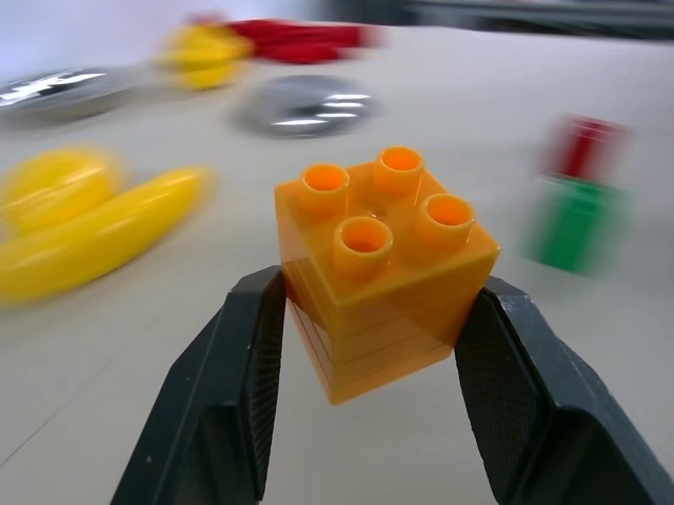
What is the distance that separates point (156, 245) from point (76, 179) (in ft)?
0.197

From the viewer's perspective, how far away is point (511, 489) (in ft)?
0.219

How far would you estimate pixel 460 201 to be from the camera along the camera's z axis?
0.259ft

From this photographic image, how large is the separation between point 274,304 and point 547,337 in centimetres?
5.3

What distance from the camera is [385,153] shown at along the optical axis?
89mm

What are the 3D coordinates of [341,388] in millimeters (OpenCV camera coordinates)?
(1, 30, 93)

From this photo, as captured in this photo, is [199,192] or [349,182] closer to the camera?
[349,182]

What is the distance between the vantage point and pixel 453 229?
0.239ft

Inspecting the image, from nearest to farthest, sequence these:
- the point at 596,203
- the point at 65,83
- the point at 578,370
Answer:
the point at 578,370, the point at 596,203, the point at 65,83

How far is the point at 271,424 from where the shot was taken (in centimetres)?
7.7

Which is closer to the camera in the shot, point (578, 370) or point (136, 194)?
point (578, 370)

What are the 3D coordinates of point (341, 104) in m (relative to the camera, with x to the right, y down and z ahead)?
(0.004, -0.143, 0.396)

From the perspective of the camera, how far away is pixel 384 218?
0.083m

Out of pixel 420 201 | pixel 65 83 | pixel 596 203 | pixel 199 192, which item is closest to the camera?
pixel 420 201

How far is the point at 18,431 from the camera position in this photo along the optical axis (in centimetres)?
16.2

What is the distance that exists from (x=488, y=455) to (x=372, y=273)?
4.0 cm

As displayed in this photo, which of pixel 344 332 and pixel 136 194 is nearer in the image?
pixel 344 332

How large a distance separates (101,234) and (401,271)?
0.207m

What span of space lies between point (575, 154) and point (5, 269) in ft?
1.151

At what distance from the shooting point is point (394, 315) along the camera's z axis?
0.079m

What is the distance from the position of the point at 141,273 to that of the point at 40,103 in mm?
366

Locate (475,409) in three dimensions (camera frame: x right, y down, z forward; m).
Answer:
(0.028, 0.031, 0.082)

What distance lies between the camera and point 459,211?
7.9 centimetres
